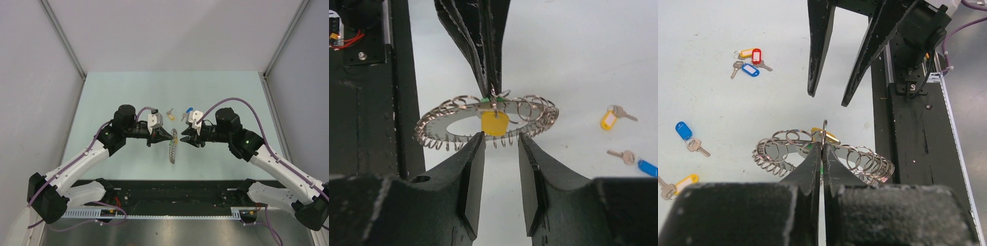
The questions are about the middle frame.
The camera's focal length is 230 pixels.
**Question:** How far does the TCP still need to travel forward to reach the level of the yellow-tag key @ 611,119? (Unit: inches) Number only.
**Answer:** 7.1

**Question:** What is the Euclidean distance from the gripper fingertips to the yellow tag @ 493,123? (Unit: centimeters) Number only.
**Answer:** 3.2

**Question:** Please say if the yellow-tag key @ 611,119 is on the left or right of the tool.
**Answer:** right

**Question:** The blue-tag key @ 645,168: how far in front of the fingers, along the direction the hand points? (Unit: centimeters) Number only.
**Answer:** 9.3

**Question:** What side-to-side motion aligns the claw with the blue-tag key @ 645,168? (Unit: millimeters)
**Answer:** 257 right

